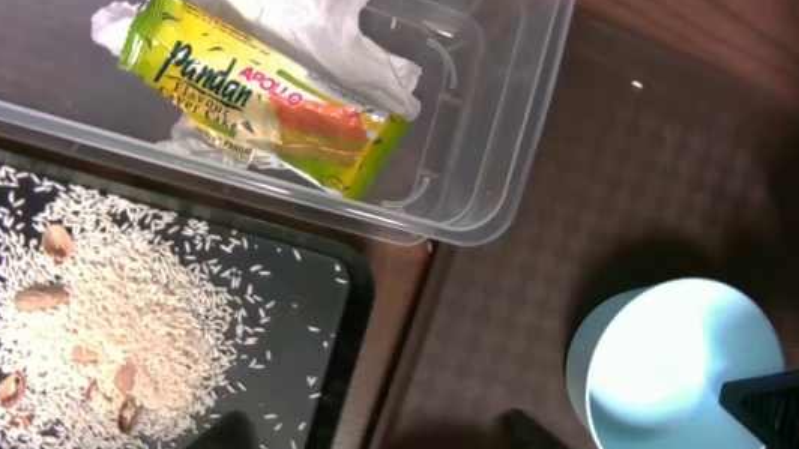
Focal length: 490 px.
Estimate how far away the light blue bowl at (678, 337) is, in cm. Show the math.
True span ≈ 12.3 cm
Opposite edges: (578, 414), (781, 363)
Apparent span = sqrt((781 - 578)^2 + (414 - 363)^2) = 209 px
Depth = focal length * true span / apparent span = 490 * 12.3 / 209 = 28.8 cm
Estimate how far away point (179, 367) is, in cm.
28.0
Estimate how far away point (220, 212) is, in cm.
27.9
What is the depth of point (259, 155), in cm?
24.7
